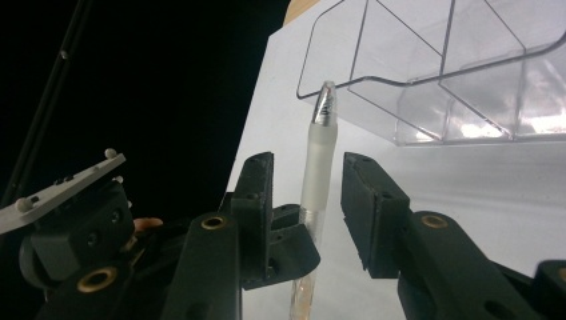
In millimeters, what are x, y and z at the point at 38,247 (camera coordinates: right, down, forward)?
(-107, 39, 127)

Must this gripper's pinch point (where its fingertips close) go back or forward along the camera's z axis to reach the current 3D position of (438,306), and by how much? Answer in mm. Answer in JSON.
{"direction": "back", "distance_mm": 64}

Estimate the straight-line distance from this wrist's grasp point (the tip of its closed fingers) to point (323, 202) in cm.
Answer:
1.7

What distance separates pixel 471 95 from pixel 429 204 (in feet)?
0.312

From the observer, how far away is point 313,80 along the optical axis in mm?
190

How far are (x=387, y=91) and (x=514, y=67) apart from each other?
5.0 cm

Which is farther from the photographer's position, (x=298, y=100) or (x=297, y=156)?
(x=298, y=100)

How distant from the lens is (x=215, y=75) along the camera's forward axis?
1.125m

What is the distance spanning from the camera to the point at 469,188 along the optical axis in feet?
0.587

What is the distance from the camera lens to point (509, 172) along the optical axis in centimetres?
16.3

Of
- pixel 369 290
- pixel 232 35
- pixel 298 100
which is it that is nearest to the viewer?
pixel 369 290

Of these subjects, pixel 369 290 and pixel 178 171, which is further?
pixel 178 171

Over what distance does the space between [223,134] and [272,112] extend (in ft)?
2.429

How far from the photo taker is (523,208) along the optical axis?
154 mm

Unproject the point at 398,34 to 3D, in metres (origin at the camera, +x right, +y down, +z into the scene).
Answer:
(0.071, -0.077, 0.176)

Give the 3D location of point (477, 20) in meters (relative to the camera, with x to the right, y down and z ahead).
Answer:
(0.137, -0.098, 0.202)

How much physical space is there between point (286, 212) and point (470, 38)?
0.590ft

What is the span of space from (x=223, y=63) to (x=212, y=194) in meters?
0.517

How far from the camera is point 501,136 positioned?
0.561 ft

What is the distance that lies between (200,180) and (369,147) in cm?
95.5

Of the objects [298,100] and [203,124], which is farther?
[203,124]

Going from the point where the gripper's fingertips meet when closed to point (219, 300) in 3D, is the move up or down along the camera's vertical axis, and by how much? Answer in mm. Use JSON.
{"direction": "down", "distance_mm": 17}

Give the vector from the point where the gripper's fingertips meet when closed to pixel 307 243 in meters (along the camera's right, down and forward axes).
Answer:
(0.002, 0.030, 0.012)

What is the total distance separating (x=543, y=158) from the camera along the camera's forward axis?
15.2cm

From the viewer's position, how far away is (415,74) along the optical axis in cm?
23.2

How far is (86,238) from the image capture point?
135 millimetres

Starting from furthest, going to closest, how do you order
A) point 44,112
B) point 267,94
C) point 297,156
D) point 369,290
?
1. point 44,112
2. point 267,94
3. point 297,156
4. point 369,290
